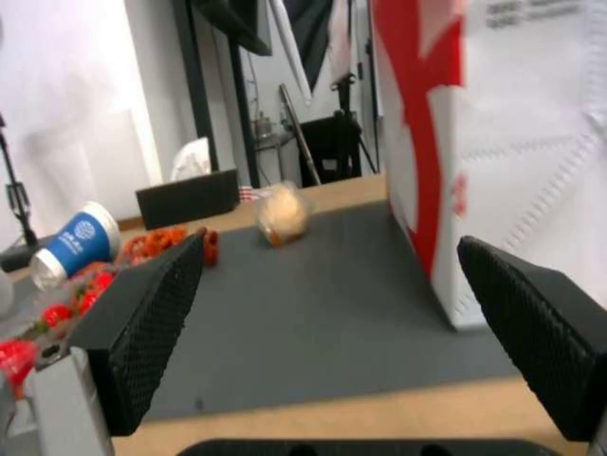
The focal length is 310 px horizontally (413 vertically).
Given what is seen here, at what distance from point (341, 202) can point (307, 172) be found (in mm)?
2226

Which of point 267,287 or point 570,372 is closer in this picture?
point 570,372

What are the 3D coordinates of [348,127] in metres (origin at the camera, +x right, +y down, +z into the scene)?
(0.331, -0.569, 2.256)

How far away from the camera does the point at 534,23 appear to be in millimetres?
188

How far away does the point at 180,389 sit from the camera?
24.5 cm

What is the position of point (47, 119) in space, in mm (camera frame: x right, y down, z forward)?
(-701, -230, 835)

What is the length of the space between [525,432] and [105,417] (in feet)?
0.64

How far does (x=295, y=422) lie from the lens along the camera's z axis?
197 mm

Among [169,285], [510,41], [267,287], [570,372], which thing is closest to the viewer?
[570,372]

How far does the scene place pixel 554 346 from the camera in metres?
0.08

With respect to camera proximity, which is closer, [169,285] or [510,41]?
[169,285]

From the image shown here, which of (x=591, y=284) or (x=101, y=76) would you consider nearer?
(x=591, y=284)

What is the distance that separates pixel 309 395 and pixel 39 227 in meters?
1.05

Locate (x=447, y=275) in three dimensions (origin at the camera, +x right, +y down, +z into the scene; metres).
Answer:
(0.110, 0.026, 0.232)

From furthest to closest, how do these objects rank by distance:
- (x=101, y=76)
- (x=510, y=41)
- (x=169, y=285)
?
(x=101, y=76)
(x=510, y=41)
(x=169, y=285)

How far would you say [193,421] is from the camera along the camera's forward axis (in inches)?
8.45

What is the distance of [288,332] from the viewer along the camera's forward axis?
0.923 ft

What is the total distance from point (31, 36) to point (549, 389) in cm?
111.3

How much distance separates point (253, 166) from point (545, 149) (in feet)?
4.55

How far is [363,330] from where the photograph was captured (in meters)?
0.26

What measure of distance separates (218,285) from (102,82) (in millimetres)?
678

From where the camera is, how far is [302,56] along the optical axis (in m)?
1.27

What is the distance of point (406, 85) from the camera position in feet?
0.86
